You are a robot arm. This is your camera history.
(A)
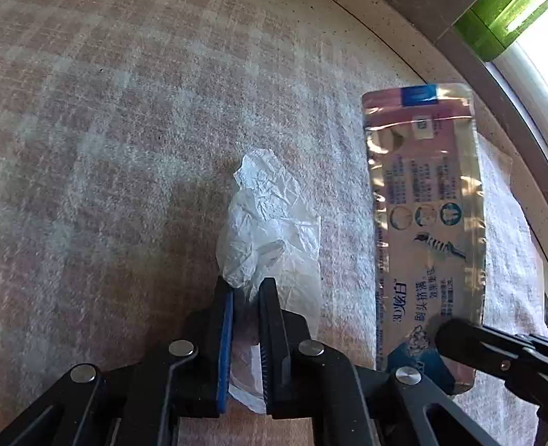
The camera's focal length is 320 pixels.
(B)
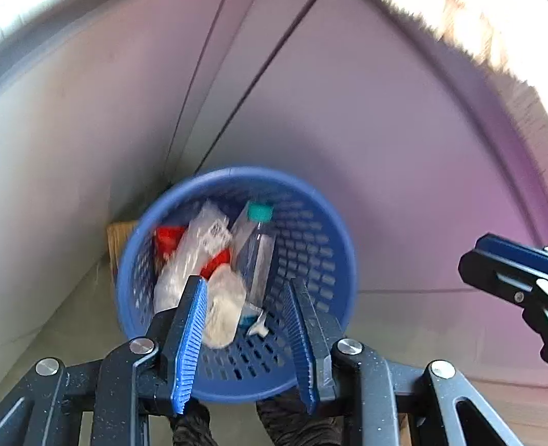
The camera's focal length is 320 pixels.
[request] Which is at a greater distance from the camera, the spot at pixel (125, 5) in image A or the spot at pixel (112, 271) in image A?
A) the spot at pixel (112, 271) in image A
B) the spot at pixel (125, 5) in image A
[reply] B)
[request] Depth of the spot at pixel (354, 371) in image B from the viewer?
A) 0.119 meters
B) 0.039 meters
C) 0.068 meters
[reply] C)
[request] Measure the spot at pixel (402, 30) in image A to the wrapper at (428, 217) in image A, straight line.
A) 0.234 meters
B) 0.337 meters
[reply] B)
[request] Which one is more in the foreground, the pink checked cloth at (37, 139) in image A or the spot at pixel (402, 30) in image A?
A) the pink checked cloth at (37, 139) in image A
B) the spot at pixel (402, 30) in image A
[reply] A)
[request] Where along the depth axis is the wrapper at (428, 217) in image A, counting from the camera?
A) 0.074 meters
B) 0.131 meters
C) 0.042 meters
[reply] B)
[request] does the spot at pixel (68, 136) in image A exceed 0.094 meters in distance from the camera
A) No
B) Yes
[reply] B)
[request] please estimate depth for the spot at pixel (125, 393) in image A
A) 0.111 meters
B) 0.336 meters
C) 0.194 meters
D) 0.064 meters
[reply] D)
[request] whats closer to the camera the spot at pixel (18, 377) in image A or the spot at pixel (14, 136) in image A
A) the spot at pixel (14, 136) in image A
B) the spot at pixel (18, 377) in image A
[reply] B)
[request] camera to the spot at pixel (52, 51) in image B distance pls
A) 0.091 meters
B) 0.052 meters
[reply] A)
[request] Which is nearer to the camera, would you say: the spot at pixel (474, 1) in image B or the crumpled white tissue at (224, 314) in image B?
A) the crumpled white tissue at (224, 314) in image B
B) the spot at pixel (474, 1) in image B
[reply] B)
